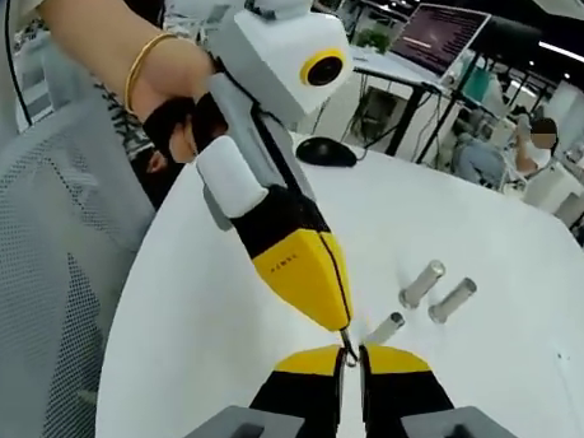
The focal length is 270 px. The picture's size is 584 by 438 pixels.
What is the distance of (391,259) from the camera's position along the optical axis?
323 millimetres

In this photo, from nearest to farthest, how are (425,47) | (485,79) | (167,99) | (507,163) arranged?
(167,99) < (425,47) < (485,79) < (507,163)

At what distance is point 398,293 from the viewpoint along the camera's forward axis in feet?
0.929

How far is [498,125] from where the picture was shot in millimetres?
2393

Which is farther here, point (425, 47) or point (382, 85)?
point (382, 85)

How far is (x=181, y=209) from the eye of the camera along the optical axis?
314 mm

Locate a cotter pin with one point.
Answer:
(353, 353)

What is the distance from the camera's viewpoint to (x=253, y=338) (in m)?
0.219

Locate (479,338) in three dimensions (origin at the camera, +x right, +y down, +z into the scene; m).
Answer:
(0.222, 0.147, 0.245)

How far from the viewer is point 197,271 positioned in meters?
0.257

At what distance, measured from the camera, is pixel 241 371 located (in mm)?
194

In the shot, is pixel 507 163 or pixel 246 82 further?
pixel 507 163

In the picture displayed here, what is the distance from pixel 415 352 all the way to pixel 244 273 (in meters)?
0.193

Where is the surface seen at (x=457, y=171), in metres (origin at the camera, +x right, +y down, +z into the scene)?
(1.368, -0.419, 1.920)

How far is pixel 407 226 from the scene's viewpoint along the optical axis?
0.381m

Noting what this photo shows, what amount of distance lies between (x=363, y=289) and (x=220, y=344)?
0.529 ft

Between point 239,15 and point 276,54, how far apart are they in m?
0.039

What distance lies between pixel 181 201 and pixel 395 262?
283 millimetres
